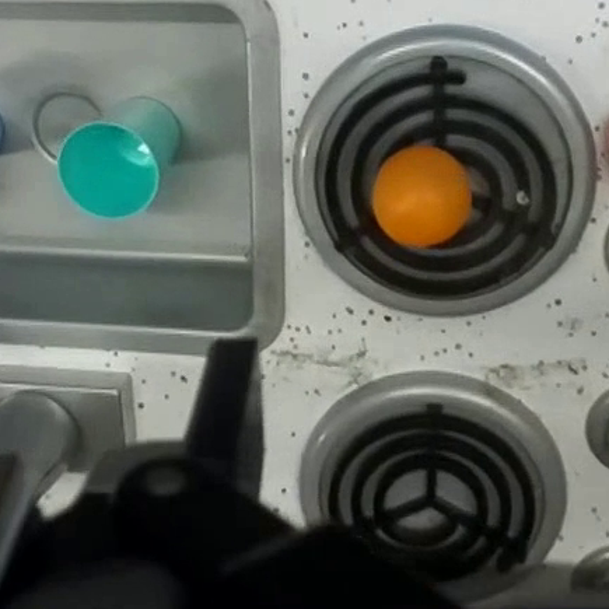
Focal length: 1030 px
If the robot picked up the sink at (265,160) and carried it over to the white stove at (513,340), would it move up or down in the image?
down
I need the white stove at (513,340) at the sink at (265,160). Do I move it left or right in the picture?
left
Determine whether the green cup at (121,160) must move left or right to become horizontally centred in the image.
right
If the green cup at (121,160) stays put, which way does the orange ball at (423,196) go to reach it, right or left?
left
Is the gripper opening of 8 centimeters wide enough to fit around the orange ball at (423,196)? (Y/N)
Y
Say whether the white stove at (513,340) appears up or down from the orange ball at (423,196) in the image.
down
